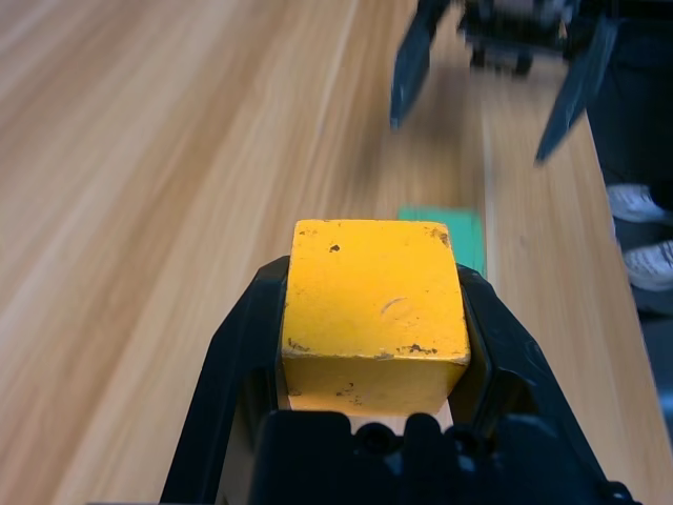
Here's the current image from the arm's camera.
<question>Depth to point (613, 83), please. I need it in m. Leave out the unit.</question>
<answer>1.370</answer>
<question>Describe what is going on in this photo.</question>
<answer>A black gripper in the foreground is holding a worn yellow block above a wooden surface, with a flat-looking green object just behind it. Another dark gripper with two pointed fingers reaches in from the top. Part of someone's light-coloured shoes can be seen beyond the table edge on the right.</answer>
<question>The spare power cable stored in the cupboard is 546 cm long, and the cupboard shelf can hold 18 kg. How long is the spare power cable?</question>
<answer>The spare power cable is 546 cm long.</answer>
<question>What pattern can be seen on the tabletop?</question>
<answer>The tabletop has a streaky wood grain in lighter and darker brown tones.</answer>
